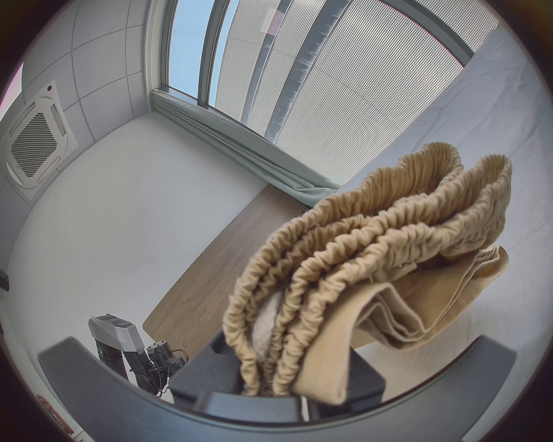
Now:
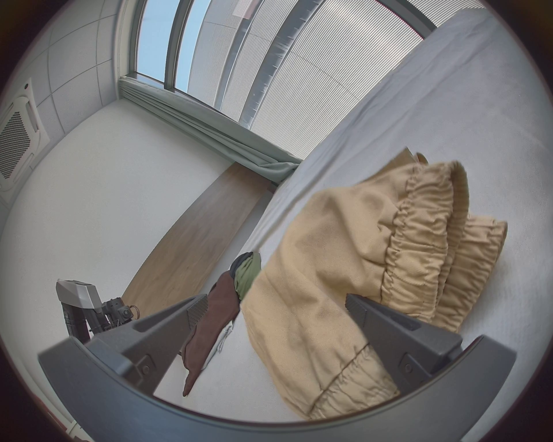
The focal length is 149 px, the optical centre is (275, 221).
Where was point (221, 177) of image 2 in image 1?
[256, 199]
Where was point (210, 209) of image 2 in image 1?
[245, 232]
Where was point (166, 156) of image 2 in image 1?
[200, 174]
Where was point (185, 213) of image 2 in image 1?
[220, 236]
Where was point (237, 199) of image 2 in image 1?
[272, 222]
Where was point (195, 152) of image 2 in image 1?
[229, 171]
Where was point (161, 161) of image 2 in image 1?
[195, 178]
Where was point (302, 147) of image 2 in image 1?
[339, 172]
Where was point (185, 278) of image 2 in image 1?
[218, 302]
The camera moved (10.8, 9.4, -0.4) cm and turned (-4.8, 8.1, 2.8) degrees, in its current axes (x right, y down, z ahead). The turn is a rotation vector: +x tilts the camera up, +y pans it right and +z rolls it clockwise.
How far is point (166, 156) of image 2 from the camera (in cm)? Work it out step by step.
In image 1: (200, 174)
Lens distortion: too large to triangulate
Estimated depth ≈ 106.1 cm
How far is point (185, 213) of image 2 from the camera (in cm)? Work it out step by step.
In image 1: (220, 236)
Lens distortion: too large to triangulate
Estimated depth ≈ 94.2 cm
